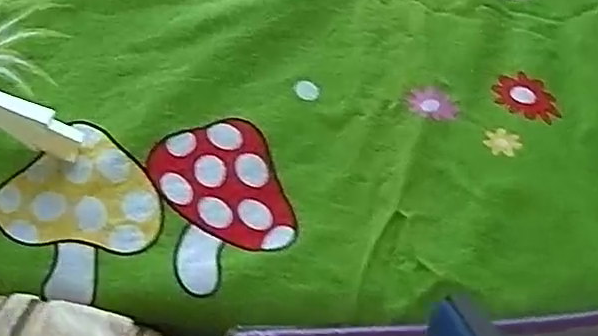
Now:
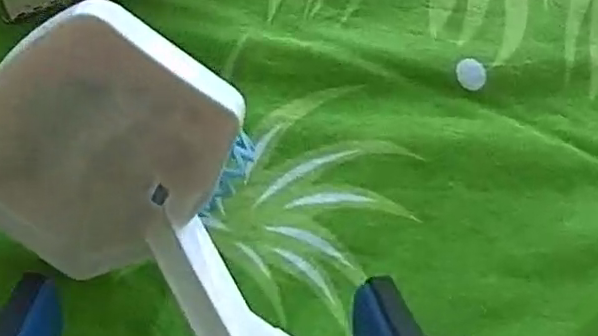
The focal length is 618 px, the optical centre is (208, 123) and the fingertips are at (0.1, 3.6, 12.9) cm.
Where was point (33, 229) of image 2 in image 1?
out of view
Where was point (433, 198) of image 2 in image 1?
[80, 23]
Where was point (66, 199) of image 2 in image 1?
out of view
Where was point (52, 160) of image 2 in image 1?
out of view
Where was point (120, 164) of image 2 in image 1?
out of view
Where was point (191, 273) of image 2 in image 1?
out of view
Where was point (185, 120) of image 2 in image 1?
out of view
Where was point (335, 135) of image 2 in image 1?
[19, 8]
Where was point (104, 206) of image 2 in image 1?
out of view
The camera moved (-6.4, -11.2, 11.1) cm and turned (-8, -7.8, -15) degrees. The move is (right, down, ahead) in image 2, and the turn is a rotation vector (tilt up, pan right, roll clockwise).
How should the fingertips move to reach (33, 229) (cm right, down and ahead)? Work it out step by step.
In image 1: out of view, so can't triangulate
Depth by eye ≈ 13.1 cm
Right of the camera ≈ -3.9 cm
Down from the camera ≈ 2.3 cm
From the fingertips = (right, down, depth) − fingertips = (-3.9, 2.3, 13.1) − (0.1, 3.6, 12.9) = (-4.0, -1.3, 0.2) cm
Between the fingers? maybe
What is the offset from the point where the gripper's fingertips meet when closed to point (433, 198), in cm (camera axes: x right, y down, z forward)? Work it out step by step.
In image 1: (80, 23)
Lens distortion: significant, but it mostly cancels in the depth
With the camera's turn undone = (80, 23) rotated by (8, 7.8, 15) degrees = (204, -85)
Parallax in y = -85 − 198 = -283 px
Pixels from centre = -85 − 123 = -208 px
Depth = (focal length × move down − pixels from centre × move ahead) ÷ parallax = (618 × (-11.2) − (-208) × 11.1) ÷ (-283) = (-6921.6 − (-2308.8)) ÷ (-283) = -4612.8 ÷ (-283) = 16.3 cm
Right of the camera ≈ 6.3 cm
Down from the camera ≈ 2.1 cm
From the fingertips = (right, down, depth) − fingertips = (6.3, 2.1, 16.3) − (0.1, 3.6, 12.9) = (6.2, -1.5, 3.4) cm
Between the fingers? no
